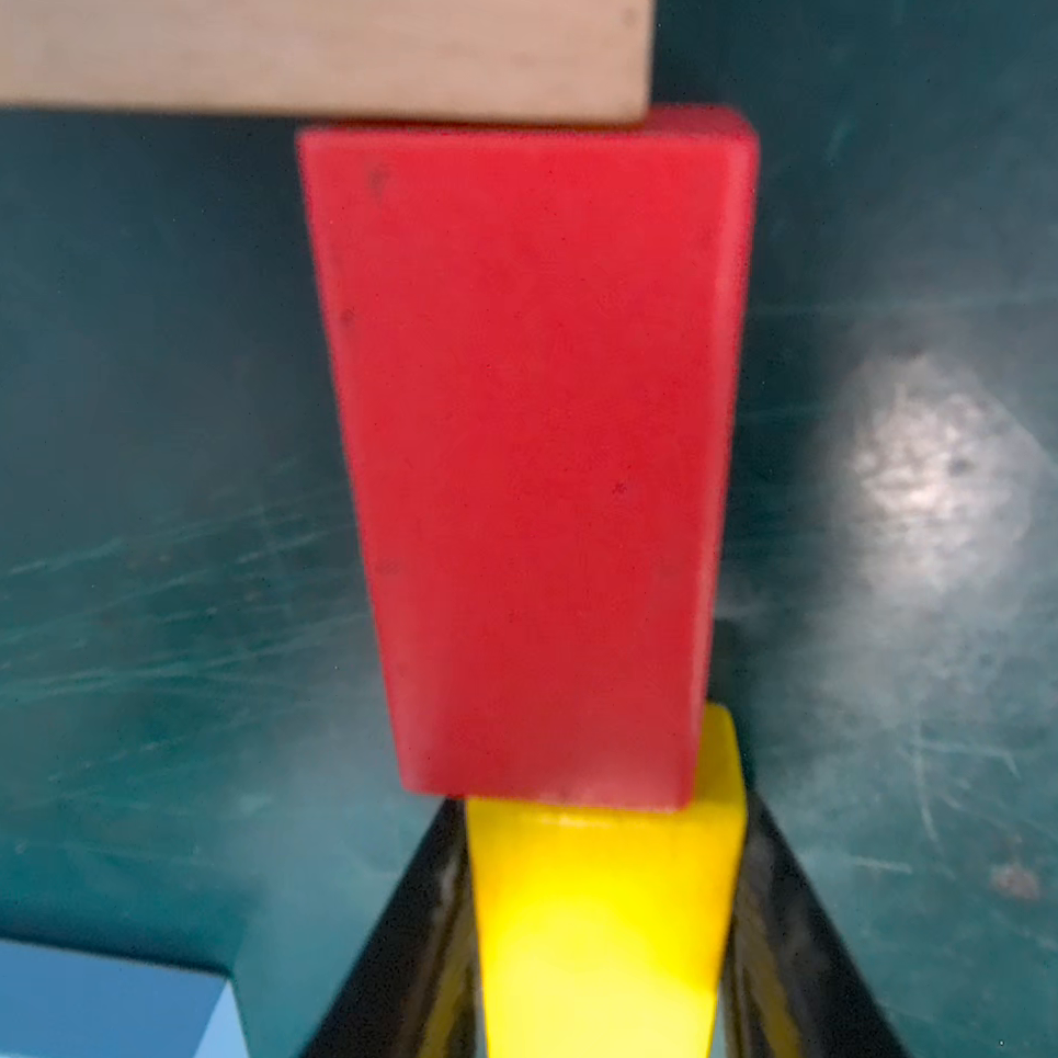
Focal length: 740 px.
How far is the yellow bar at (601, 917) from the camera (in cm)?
7.9
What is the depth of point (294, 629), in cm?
8.6
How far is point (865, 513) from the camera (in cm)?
7.4
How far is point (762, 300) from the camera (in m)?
0.066
